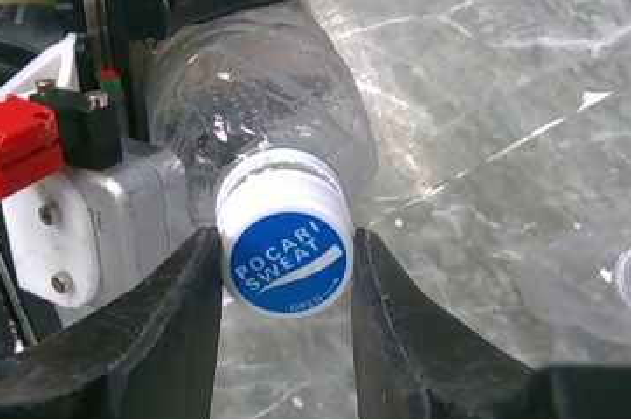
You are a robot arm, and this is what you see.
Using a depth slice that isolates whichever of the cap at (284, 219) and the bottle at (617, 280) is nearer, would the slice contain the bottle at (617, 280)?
No.
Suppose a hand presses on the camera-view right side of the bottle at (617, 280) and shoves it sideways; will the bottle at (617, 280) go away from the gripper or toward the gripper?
Toward the gripper.
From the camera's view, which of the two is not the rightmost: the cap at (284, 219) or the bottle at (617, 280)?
The cap.
